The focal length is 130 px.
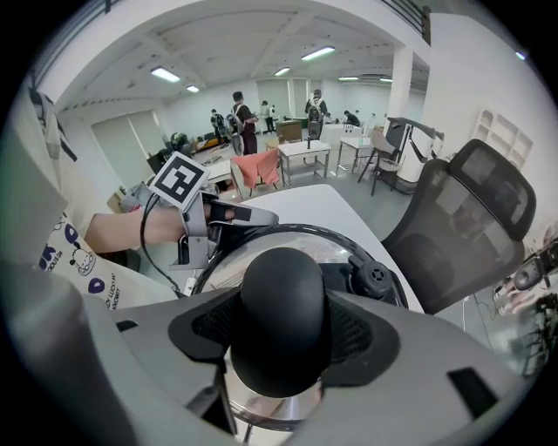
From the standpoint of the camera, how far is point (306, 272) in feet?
0.273

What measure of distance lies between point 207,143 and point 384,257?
5.845 m

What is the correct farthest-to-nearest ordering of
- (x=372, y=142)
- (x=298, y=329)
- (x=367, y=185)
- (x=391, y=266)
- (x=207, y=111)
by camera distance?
(x=207, y=111) > (x=367, y=185) > (x=372, y=142) > (x=391, y=266) > (x=298, y=329)

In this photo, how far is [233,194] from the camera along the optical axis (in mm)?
1909

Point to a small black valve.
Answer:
[377,277]

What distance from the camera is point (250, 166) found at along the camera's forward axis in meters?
1.777

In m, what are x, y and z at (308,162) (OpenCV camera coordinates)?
(0.455, -1.109, 2.185)

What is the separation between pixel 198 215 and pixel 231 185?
195.8cm

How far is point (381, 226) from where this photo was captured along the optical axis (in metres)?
1.358

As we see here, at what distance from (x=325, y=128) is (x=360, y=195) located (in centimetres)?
348.8

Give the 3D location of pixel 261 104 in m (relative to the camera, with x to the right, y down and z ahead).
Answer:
(-0.882, -5.174, 4.485)

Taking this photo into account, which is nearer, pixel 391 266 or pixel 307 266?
pixel 307 266

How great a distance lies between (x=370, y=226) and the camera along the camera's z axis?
4.536 feet

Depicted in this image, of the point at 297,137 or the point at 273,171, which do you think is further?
the point at 297,137

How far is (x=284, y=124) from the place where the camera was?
3700 millimetres

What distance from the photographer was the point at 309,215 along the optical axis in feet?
1.655

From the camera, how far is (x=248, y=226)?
0.174m

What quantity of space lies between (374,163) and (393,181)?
523 mm
